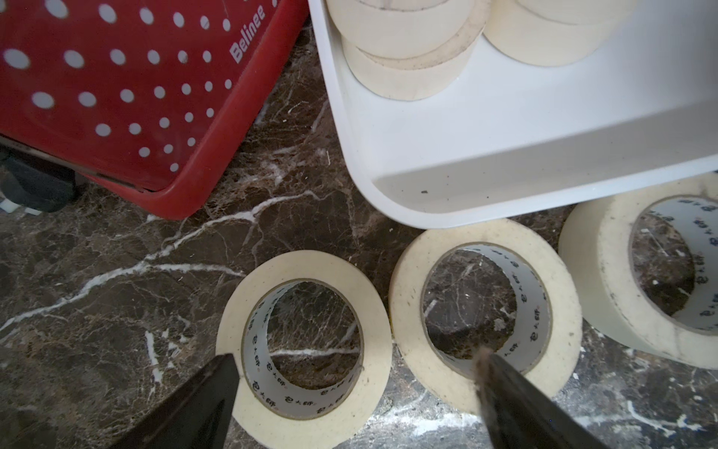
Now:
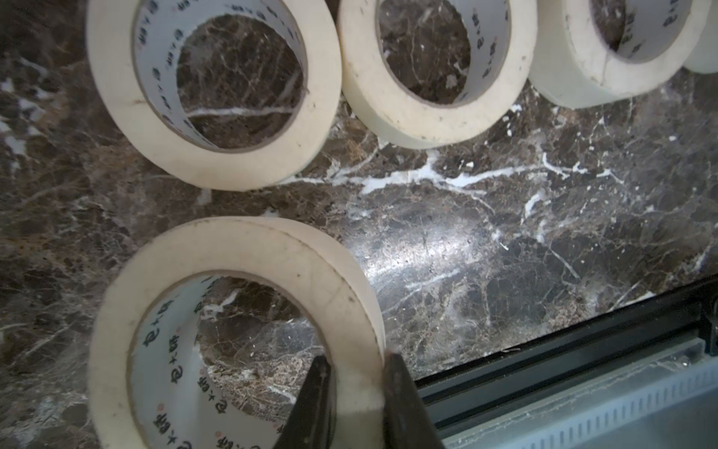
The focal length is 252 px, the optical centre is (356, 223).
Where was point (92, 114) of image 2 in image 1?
[208, 353]
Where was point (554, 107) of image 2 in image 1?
[627, 348]
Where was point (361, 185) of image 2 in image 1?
[413, 426]
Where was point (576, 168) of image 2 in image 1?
[682, 423]
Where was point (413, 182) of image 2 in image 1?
[468, 426]
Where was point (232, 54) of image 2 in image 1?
[309, 307]
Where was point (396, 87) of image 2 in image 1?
[441, 364]
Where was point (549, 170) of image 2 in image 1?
[641, 423]
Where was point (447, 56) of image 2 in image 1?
[492, 302]
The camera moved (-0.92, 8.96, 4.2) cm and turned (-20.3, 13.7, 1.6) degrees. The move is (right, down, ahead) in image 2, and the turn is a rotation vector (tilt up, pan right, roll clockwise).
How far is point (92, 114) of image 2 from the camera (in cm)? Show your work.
In image 1: (208, 353)
Lens distortion: small, but non-square pixels can throw off triangulation
Depth by eye ≈ 14.6 cm
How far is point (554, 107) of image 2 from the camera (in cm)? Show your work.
In image 1: (627, 348)
Lens distortion: small, but non-square pixels can throw off triangulation
Depth by eye ≈ 19.7 cm
